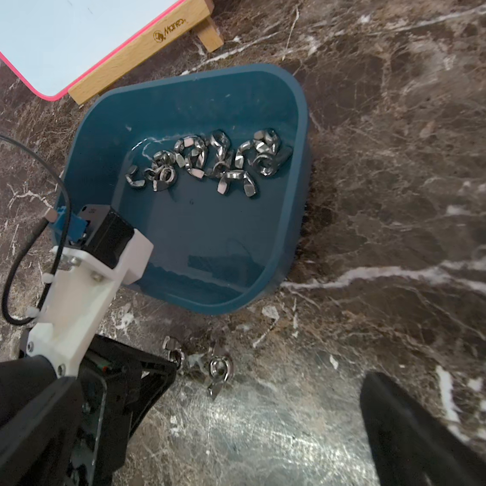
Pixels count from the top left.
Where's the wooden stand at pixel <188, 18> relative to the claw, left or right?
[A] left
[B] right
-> [A] left
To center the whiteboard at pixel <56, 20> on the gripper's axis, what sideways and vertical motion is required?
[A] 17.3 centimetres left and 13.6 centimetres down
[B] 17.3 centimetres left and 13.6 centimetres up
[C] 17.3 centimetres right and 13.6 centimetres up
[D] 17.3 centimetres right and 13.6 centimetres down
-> [B] 17.3 centimetres left and 13.6 centimetres up
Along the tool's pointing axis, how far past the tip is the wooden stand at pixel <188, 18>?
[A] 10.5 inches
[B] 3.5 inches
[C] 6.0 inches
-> [A] 10.5 inches
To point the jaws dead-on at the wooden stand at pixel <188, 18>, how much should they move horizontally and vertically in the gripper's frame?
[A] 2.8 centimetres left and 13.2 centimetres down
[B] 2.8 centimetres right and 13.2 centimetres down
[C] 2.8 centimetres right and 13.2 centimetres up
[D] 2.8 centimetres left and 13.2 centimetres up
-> [D] 2.8 centimetres left and 13.2 centimetres up
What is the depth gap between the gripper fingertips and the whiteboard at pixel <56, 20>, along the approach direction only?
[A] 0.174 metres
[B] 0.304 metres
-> [B] 0.304 metres
